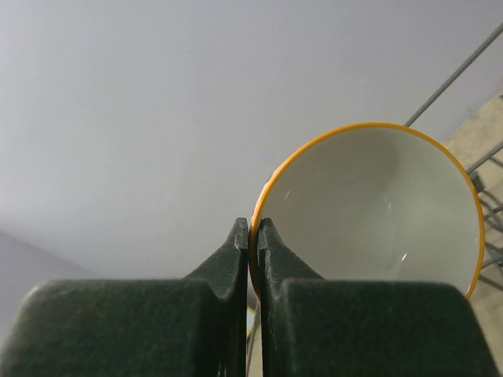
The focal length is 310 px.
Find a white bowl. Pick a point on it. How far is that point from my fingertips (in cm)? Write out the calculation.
Where the fingertips would meet: at (254, 225), depth ≈ 15.0 cm
White bowl: at (372, 202), depth ≈ 16.5 cm
Forward = object depth - fingertip depth = 16.5 - 15.0 = 1.5 cm
Right of the fingertips ≈ 6.3 cm
Down from the fingertips ≈ -1.1 cm
Total distance = sqrt(forward^2 + right^2 + down^2) = sqrt(1.5^2 + 6.3^2 + (-1.1)^2) = 6.6 cm
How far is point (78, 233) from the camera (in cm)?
84.9
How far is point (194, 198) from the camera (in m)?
0.678
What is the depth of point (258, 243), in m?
0.112
